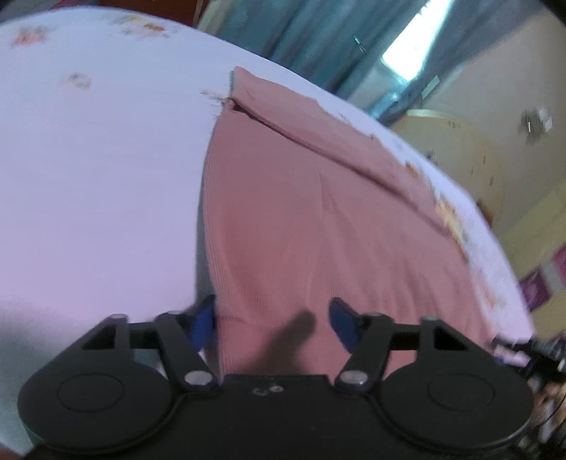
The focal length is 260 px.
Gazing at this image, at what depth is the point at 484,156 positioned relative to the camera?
1.476m

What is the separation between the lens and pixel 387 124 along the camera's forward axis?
4.558 ft

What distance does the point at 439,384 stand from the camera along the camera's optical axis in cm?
5.1

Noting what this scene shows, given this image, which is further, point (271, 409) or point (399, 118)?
point (399, 118)

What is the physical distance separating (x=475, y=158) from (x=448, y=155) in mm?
270

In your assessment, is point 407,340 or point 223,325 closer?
point 407,340

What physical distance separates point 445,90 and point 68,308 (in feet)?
6.345

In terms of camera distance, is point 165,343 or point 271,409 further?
point 165,343

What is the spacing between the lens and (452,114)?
53.26 inches

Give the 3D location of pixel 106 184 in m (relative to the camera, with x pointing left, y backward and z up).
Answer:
(0.118, -0.149, 0.038)

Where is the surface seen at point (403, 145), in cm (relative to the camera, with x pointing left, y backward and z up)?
(-35.3, -65.0, 26.5)

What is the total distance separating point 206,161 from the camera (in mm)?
207

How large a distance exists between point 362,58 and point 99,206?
1.485 m

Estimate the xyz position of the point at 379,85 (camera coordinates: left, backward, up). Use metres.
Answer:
(-0.607, -1.297, 0.930)

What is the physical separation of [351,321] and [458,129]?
194.5 centimetres

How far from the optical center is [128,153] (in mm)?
173

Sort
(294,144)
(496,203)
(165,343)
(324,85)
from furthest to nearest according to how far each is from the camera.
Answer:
(496,203)
(324,85)
(294,144)
(165,343)

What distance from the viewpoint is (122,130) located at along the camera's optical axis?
18.2cm

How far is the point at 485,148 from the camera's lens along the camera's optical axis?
4.699 feet

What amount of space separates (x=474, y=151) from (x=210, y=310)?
2.118m

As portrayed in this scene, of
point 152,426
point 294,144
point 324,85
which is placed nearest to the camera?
point 152,426

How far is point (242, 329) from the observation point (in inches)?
5.22

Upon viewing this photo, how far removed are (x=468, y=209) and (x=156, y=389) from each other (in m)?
1.092
